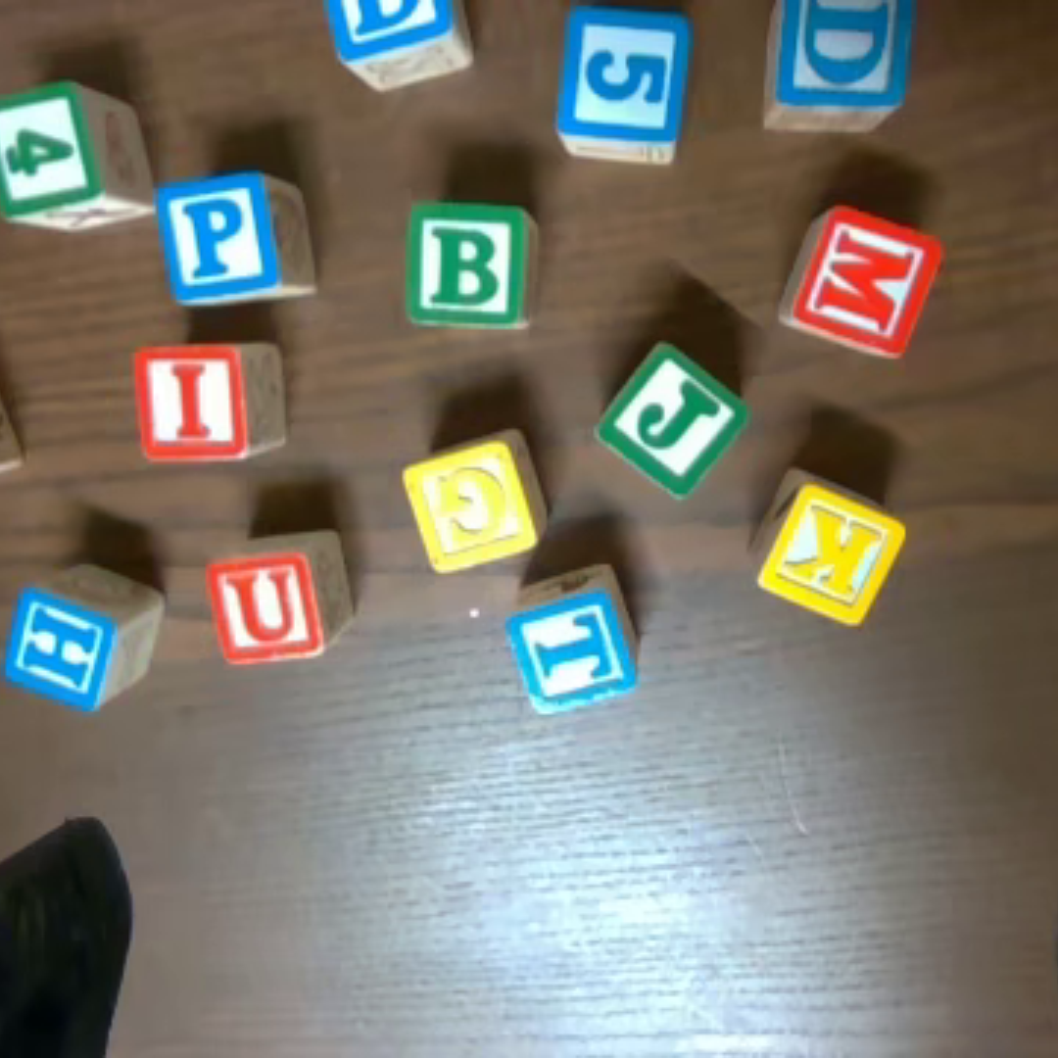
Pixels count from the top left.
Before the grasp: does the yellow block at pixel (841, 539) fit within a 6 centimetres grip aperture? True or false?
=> True.
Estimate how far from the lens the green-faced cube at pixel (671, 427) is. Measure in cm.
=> ~24.9 centimetres.
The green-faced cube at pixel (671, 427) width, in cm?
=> ~3.1 centimetres.
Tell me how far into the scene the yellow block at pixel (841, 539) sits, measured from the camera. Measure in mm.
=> ~250 millimetres.
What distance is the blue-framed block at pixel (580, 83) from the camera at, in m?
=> ~0.234 metres.
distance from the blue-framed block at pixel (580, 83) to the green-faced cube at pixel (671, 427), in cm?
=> ~8.8 centimetres.
